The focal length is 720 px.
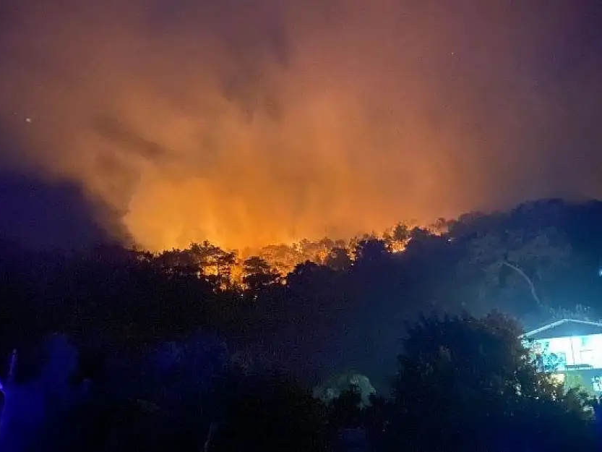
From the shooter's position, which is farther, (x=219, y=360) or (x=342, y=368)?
(x=342, y=368)

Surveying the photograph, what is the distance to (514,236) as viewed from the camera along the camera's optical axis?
46.6m

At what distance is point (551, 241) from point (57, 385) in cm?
3362

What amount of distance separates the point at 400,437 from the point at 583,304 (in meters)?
24.4

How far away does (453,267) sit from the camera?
147ft

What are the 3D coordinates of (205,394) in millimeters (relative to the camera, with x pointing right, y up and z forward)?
(-2775, -4901, 20972)

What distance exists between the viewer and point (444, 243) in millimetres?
47480

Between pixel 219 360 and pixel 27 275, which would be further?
pixel 27 275

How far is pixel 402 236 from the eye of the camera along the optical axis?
50.7m

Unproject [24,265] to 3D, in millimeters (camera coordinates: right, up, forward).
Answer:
(-12320, -1744, 32133)

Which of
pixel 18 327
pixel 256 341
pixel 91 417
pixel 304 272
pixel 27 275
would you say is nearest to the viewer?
pixel 91 417

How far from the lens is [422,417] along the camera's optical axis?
20.5 meters

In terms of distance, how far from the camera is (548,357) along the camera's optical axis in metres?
26.8

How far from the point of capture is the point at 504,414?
19.9 metres

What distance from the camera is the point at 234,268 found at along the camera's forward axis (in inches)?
1777

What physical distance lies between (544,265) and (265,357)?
22.4 metres

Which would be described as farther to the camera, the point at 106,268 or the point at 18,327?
the point at 106,268

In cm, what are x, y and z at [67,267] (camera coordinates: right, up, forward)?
(-1092, -193, 3370)

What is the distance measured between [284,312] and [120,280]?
10316mm

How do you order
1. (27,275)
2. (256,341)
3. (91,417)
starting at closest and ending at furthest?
1. (91,417)
2. (27,275)
3. (256,341)

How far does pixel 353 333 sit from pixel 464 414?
795 inches

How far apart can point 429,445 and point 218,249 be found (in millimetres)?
27655

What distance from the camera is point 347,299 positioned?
42450 millimetres
